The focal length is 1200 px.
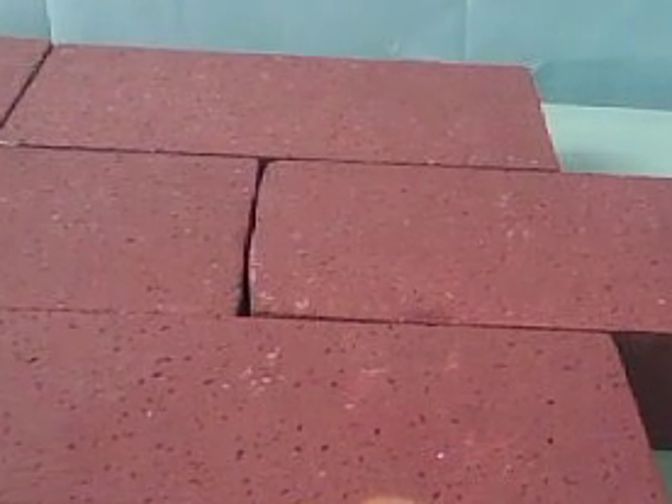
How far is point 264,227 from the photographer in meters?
0.446

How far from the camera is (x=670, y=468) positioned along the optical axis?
41.5 cm

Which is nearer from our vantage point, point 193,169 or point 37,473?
point 37,473

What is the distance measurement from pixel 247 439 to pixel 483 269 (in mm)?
126

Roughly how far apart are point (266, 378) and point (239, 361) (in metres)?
0.013

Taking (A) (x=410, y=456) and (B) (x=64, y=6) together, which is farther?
(B) (x=64, y=6)

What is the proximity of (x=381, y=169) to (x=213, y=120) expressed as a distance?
83 millimetres

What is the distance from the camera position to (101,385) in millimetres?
360

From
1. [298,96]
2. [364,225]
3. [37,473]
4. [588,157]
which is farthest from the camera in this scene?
[588,157]

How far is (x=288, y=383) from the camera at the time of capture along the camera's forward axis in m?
0.365

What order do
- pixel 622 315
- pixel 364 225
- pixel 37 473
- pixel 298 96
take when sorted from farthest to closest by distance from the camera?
1. pixel 298 96
2. pixel 364 225
3. pixel 622 315
4. pixel 37 473

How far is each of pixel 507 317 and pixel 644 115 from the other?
31.7 centimetres

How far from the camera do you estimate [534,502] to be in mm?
324

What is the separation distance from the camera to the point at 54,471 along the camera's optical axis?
1.071 feet

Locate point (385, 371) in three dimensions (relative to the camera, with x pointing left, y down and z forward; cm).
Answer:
(-1.6, 3.7, 37.2)

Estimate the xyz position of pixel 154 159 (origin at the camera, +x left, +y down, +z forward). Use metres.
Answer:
(0.074, -0.038, 0.491)

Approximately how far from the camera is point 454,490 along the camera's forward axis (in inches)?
12.86

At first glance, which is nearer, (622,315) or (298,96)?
(622,315)

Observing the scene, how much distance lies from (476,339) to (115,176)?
0.170 meters

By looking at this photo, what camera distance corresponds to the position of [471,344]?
0.387m

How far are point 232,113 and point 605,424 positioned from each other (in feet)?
0.808

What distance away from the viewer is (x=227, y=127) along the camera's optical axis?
51.8 centimetres

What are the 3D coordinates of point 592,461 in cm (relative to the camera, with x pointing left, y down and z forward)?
(-7.3, 6.0, 34.0)
